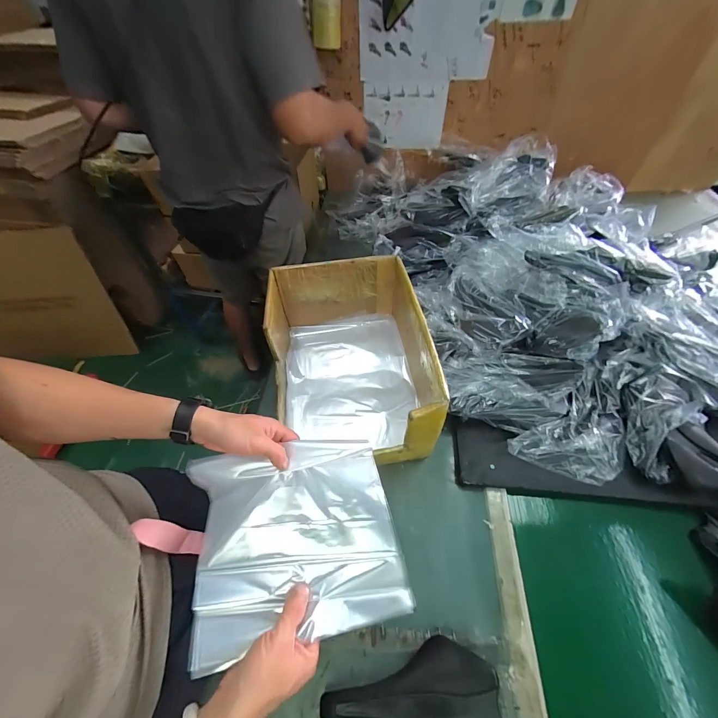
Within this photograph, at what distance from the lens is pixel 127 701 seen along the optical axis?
32.7cm

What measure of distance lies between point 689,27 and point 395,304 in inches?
44.37

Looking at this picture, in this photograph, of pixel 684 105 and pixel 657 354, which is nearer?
pixel 657 354

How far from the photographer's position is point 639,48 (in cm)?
93.6

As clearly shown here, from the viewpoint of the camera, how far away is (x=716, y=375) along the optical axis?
60.0cm

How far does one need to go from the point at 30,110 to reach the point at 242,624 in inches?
76.57

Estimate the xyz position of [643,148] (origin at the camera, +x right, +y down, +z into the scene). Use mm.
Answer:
(1032, -761, 1158)

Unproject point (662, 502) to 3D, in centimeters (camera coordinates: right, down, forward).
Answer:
(54.5, 25.7, 57.4)

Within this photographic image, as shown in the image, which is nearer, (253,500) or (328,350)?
(253,500)

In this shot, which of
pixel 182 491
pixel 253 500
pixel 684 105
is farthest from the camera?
pixel 684 105

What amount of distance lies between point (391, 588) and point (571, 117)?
152.1 cm

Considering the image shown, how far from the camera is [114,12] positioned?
57.7 centimetres

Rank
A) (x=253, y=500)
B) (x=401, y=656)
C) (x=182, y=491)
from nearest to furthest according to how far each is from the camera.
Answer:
1. (x=253, y=500)
2. (x=401, y=656)
3. (x=182, y=491)

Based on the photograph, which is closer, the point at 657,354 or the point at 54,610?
the point at 54,610

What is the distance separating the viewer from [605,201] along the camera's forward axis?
2.672 feet

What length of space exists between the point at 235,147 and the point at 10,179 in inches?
45.80

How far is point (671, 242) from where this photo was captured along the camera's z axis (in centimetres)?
80.3

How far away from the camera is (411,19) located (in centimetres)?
91.7

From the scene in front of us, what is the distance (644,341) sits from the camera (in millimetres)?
700

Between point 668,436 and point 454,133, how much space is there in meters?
1.136

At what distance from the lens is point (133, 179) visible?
1338mm

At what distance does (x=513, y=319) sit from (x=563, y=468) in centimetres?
30.1

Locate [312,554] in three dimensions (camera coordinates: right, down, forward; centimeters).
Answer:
(-5.8, 24.3, 39.8)
